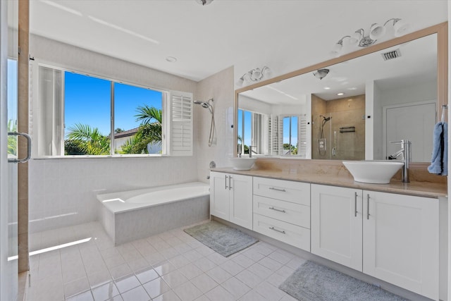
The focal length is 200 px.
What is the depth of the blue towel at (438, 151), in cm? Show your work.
Opposite edges: (437, 122), (437, 174)
Physical size ≈ 36.1 cm
Size in the image = 174 - 122 = 52 px
Depth = focal length * physical size / size in the image = 200 * 36.1 / 52 = 138.8 cm
